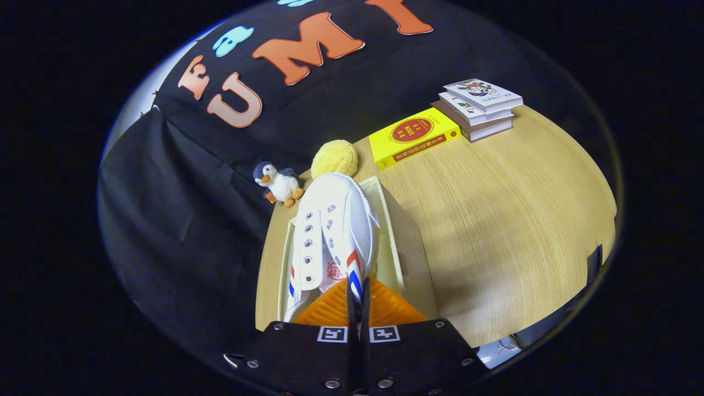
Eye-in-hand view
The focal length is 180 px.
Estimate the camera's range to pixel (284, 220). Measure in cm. 68.2
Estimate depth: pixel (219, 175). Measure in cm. 87.5
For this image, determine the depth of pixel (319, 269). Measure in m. 0.138
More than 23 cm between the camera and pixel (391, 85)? Yes
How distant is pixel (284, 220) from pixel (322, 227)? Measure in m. 0.586
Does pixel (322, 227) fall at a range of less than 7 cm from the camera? No
